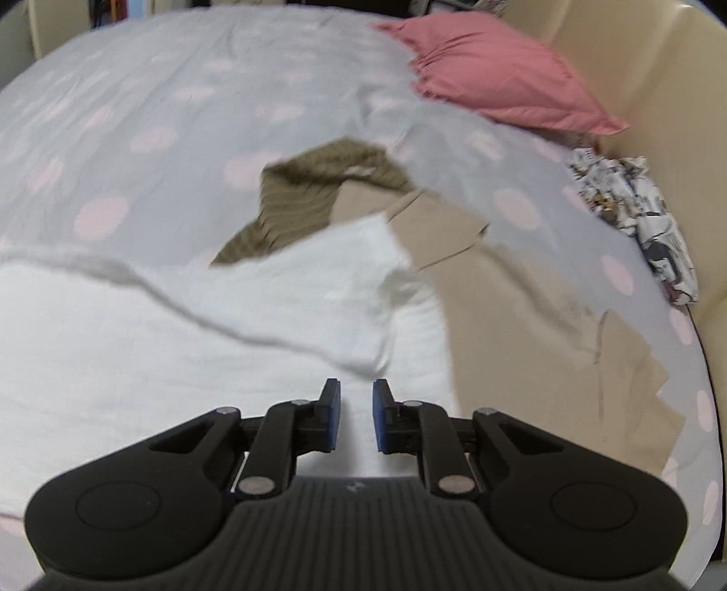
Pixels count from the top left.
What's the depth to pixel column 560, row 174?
The depth of pixel column 560, row 174 is 495 millimeters.
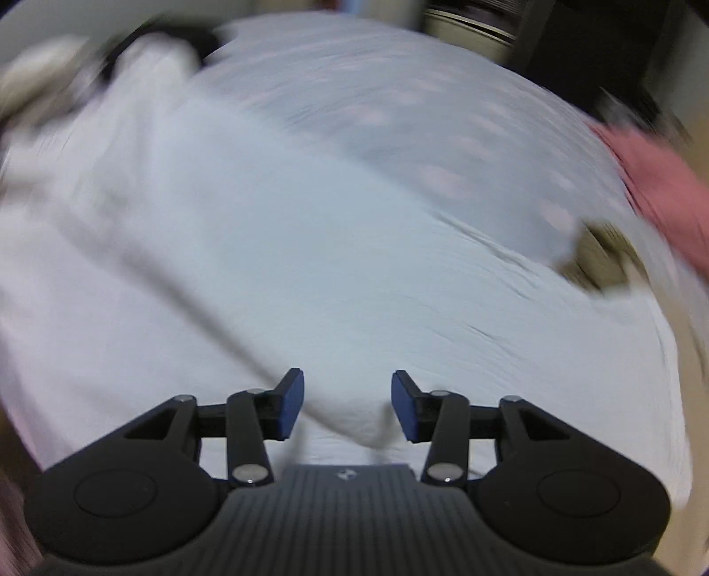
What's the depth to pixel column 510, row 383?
The depth of pixel column 510, row 383 is 239 millimeters.
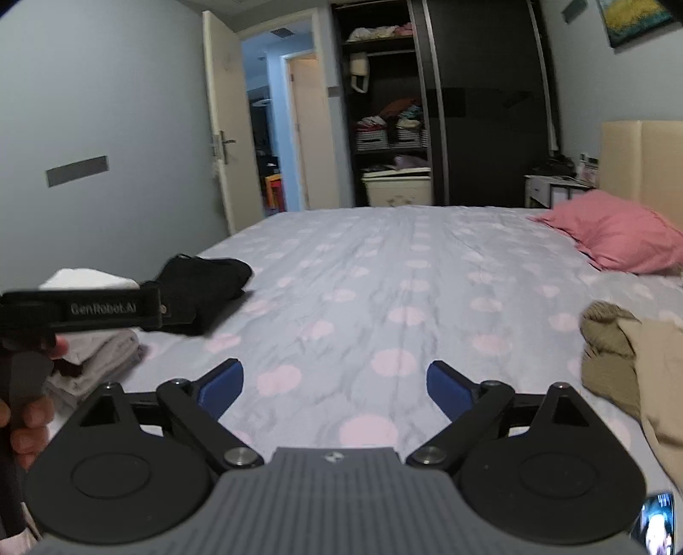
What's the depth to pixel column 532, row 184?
The depth of pixel column 532, row 184 is 1856 millimeters.
